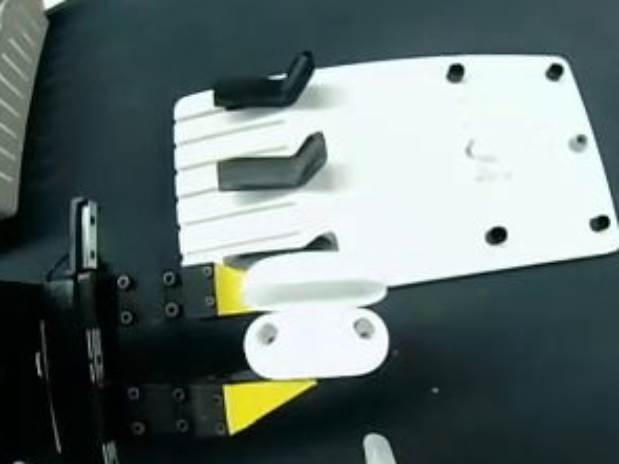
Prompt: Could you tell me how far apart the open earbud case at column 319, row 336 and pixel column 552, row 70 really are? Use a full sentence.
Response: The distance of the open earbud case at column 319, row 336 from pixel column 552, row 70 is about 269 mm.

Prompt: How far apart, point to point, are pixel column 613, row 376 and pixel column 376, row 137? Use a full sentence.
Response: In the real scene, pixel column 613, row 376 and pixel column 376, row 137 are separated by 235 mm, point to point.

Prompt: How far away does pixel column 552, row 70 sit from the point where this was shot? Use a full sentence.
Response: The camera is separated from pixel column 552, row 70 by 278 mm.

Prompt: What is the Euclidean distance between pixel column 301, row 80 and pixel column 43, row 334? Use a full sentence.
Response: Taking depth into account, pixel column 301, row 80 and pixel column 43, row 334 are 205 mm apart.

